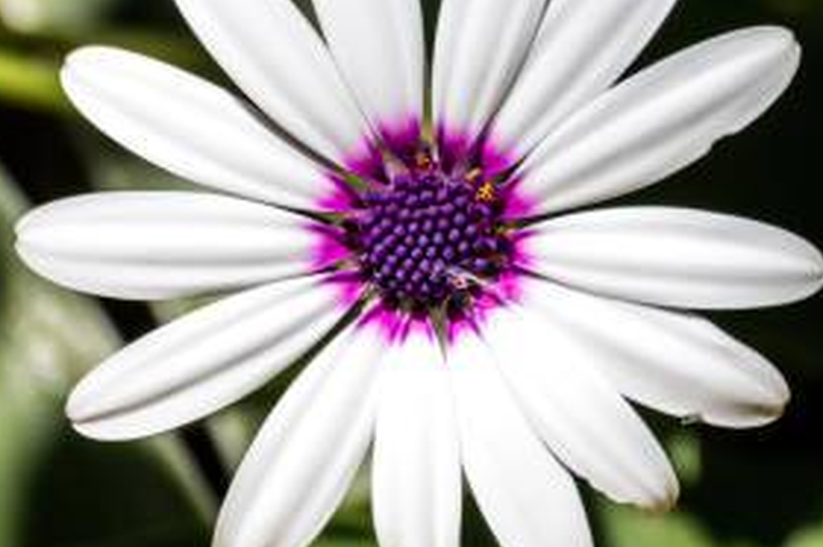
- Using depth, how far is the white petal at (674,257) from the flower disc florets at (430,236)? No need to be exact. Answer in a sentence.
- The segment joining the white petal at (674,257) and the flower disc florets at (430,236) has a length of 1 inch.
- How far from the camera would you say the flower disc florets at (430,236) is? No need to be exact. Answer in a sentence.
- The picture puts the flower disc florets at (430,236) at a depth of 9 inches.
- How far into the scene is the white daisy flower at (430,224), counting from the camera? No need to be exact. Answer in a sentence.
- From the lens, the white daisy flower at (430,224) is about 9 inches away.
